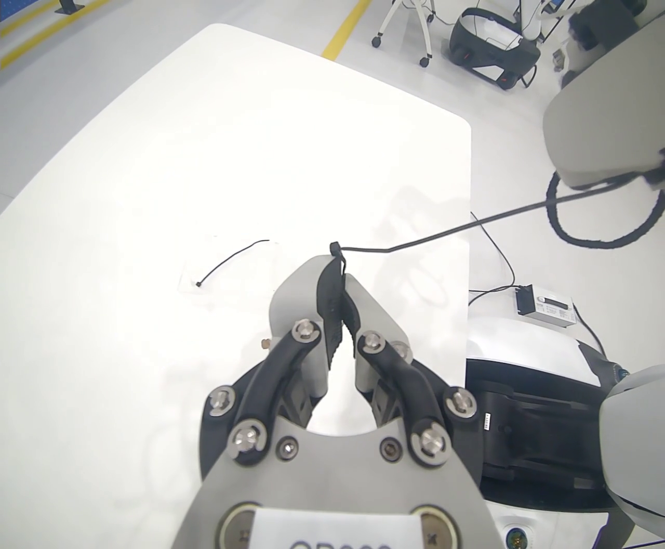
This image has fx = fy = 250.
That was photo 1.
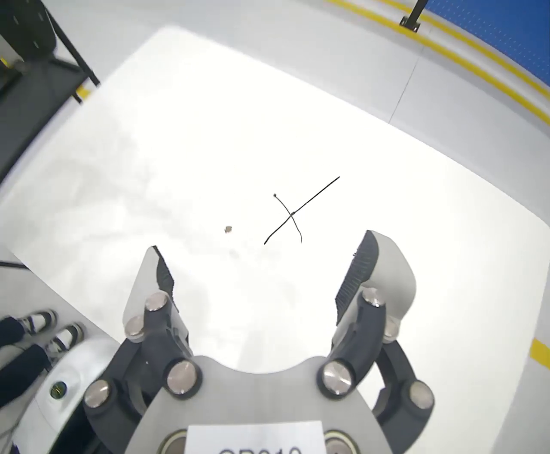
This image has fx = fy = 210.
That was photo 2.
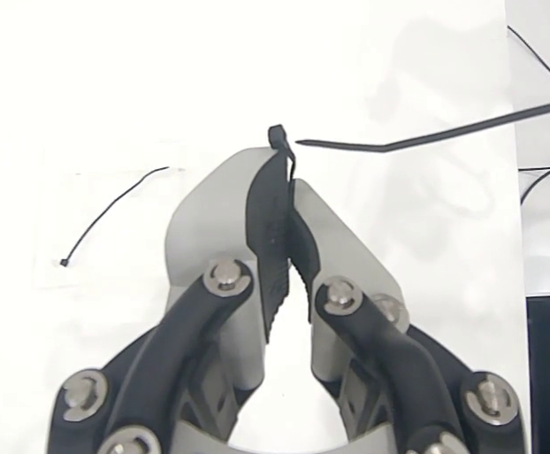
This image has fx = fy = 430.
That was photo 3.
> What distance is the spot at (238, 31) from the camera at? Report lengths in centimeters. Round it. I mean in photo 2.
124
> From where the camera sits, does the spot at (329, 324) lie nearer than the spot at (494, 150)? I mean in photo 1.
yes
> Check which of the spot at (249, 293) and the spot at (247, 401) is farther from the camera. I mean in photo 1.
spot at (249, 293)
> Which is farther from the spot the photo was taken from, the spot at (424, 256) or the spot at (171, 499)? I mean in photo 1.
spot at (424, 256)
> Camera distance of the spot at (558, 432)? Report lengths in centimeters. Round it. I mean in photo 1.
60
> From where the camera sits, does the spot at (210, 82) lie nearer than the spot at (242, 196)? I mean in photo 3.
no
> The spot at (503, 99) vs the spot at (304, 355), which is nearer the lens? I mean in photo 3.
spot at (304, 355)
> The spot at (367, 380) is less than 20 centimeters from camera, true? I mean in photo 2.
no
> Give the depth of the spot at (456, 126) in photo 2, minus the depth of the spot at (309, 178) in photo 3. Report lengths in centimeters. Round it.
88
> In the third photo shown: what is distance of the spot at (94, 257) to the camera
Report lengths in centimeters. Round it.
29
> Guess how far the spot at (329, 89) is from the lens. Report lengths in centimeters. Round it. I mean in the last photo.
35
